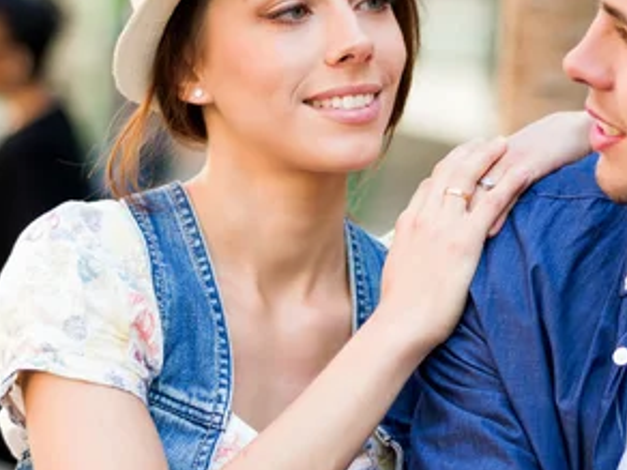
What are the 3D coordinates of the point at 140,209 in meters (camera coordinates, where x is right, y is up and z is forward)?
(-0.22, 0.03, 2.64)

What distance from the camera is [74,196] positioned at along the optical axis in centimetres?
609

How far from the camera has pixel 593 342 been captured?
2483 mm

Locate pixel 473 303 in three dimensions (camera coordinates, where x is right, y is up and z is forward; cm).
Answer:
(19, -8, 252)

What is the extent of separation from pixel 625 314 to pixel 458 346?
0.20 m

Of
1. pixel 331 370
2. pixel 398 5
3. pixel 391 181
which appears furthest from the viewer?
pixel 391 181

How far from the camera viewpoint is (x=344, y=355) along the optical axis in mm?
2431

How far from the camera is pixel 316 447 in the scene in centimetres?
235

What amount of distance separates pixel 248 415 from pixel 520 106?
1704mm

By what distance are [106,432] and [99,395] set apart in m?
0.05

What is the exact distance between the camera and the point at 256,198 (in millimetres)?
2685

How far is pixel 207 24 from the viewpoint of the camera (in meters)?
2.71

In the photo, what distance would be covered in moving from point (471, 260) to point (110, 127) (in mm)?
830

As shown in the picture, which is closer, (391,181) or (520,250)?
(520,250)

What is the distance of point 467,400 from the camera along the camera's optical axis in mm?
2489

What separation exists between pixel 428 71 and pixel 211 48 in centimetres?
1129

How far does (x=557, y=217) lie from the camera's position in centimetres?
258

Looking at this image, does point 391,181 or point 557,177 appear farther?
point 391,181

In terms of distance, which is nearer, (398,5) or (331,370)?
(331,370)

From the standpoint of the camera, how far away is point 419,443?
2.52m

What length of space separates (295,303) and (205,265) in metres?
0.15

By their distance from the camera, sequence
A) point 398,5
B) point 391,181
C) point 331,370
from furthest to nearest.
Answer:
point 391,181 → point 398,5 → point 331,370

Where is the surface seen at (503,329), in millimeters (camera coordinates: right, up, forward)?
(223, -111, 2489)
